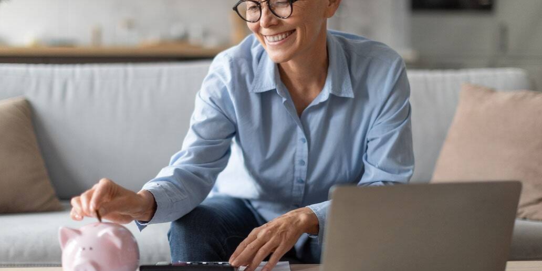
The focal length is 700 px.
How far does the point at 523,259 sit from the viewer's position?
6.45ft

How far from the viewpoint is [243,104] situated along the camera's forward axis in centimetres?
171

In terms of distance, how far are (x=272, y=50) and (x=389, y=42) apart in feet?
13.6

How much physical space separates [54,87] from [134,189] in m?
0.46

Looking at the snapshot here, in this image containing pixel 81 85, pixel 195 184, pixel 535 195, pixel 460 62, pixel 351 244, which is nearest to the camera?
pixel 351 244

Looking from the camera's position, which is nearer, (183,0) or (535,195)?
(535,195)

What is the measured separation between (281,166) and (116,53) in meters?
3.23

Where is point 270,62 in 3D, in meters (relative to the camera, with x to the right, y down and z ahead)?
(0.00, -0.18, 1.72)

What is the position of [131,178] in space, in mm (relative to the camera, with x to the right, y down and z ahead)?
(-482, 150, 2428)

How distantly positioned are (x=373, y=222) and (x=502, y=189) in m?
0.20

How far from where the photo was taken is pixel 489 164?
219cm

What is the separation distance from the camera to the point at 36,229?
2017 millimetres

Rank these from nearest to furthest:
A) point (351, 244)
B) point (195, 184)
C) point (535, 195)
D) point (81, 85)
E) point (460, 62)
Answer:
1. point (351, 244)
2. point (195, 184)
3. point (535, 195)
4. point (81, 85)
5. point (460, 62)

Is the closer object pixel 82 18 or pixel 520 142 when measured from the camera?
pixel 520 142

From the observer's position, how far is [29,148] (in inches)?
90.6

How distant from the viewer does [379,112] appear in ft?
5.64

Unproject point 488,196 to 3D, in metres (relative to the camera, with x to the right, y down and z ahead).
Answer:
(0.31, 0.09, 1.01)

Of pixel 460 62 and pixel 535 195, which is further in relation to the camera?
pixel 460 62

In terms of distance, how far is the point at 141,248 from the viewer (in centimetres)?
197

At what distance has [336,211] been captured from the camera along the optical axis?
3.10ft

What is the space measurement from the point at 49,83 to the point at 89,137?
10.2 inches

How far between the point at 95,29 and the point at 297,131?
3931mm

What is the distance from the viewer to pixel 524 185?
2.15 meters
